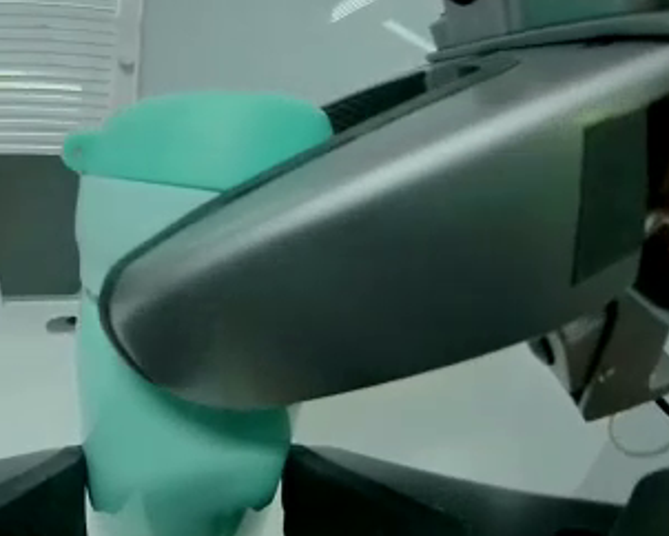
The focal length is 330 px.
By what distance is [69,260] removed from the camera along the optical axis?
1.422 feet

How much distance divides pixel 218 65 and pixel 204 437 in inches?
26.42

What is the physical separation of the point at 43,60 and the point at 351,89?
639mm

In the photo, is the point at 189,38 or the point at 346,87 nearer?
the point at 189,38

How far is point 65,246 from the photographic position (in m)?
0.423

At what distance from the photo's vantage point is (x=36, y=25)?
331mm

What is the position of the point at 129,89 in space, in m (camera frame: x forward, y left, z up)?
(0.461, 0.319, 0.320)

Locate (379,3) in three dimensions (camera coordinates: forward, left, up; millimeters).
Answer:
(778, -167, 653)

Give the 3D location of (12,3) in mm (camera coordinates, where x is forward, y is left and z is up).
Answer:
(292, 458, 469)

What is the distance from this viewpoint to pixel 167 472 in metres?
0.058

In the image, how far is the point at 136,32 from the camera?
444mm

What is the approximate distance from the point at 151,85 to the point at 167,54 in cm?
6.7

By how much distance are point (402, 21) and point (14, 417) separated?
112.9 cm

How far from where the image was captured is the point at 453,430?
1.227 feet

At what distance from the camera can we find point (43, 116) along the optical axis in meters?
0.376

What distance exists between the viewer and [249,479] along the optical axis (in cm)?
6.6

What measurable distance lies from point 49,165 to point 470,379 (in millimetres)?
727

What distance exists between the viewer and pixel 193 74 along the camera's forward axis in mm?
530

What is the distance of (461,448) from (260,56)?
2.317 ft
